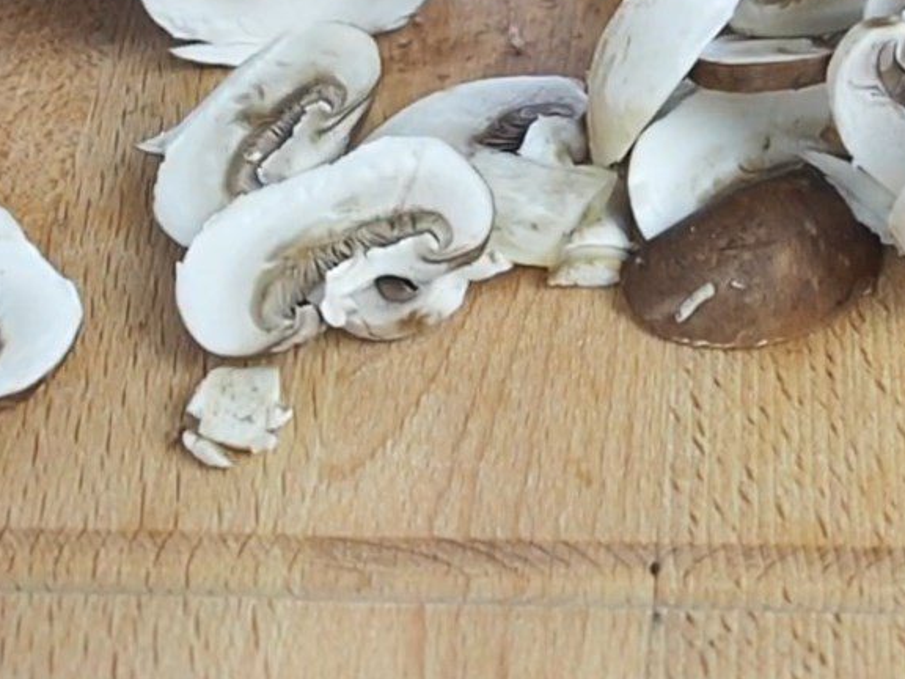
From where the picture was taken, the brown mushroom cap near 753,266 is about 44 cm away.
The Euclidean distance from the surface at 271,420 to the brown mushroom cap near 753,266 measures 7 cm.
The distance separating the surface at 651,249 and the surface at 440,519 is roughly 5 cm.
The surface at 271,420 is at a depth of 43 cm.
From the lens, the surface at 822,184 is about 45 cm away.
